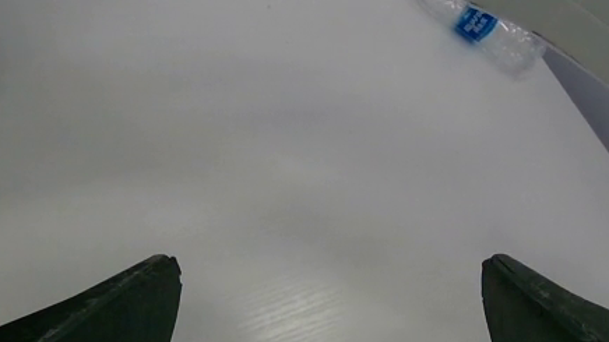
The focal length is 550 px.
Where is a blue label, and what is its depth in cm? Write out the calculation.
Position in the image: (477, 24)
Endpoints: (459, 18), (489, 33)
Size in the image = √((489 - 459)² + (33 - 18)²) = 34 px
True size ≈ 4.6 cm
Distance from the camera = focal length × true size / size in the image = 550 × 4.6 / 34 = 74.4 cm
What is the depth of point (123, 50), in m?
0.474
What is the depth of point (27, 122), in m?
0.402
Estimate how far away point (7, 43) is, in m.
0.426
